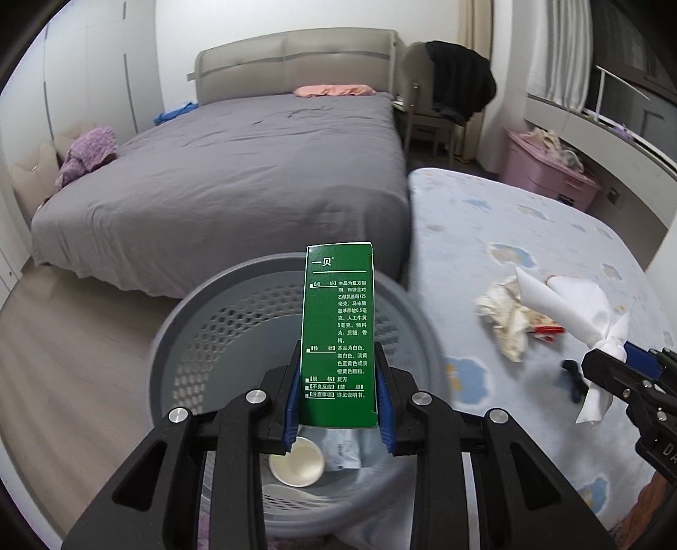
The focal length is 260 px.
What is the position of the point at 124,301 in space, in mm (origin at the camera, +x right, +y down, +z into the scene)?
(-926, 79, 833)

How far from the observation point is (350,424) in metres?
0.09

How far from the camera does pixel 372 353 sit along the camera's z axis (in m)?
0.09

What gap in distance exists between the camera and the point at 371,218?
1.204ft

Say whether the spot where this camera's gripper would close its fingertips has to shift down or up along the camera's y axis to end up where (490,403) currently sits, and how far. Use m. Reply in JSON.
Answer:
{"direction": "down", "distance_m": 0.069}

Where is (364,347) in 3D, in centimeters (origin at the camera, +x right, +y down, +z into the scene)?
(1.0, 2.4, 9.5)

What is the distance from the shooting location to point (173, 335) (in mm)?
216

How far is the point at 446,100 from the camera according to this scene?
1.01 metres

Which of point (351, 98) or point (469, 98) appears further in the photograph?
point (351, 98)

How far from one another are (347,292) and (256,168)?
0.41 metres

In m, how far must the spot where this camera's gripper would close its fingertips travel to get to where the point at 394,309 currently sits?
0.12

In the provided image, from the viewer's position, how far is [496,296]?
22.0 cm

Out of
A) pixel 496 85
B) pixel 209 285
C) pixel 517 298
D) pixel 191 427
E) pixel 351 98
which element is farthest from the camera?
pixel 351 98

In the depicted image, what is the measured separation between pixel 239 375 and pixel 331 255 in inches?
10.79

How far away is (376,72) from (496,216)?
1.94 meters

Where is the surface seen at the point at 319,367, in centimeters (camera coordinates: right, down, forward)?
(-0.7, 3.2, 9.4)

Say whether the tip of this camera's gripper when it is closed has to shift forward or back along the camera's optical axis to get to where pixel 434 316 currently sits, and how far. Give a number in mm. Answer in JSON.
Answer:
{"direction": "forward", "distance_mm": 116}

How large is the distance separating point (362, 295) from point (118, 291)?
1274mm

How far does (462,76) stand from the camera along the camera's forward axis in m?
0.90

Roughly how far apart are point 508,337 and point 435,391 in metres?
0.09

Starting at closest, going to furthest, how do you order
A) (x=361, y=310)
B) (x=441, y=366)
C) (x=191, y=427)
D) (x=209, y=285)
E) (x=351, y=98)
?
(x=191, y=427) < (x=361, y=310) < (x=441, y=366) < (x=209, y=285) < (x=351, y=98)

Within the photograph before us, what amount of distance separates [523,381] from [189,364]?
34.0 cm

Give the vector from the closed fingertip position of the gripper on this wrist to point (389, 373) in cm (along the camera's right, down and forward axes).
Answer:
(1.9, -0.1, -3.8)

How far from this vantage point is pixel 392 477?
12.9 centimetres

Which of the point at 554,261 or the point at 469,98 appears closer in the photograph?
the point at 554,261

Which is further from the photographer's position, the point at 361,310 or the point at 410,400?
the point at 361,310

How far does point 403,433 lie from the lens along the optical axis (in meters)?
0.07
